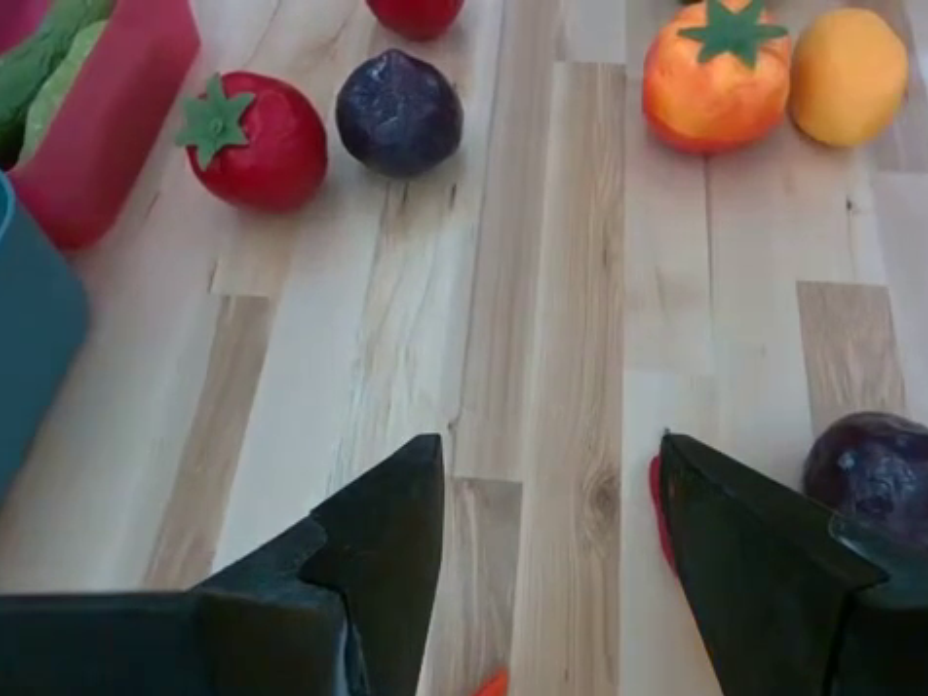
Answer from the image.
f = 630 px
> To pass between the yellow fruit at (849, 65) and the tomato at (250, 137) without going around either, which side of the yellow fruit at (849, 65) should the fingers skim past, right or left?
Left.
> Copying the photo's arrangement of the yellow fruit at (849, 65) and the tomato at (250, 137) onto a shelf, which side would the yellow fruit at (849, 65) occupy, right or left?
Right.
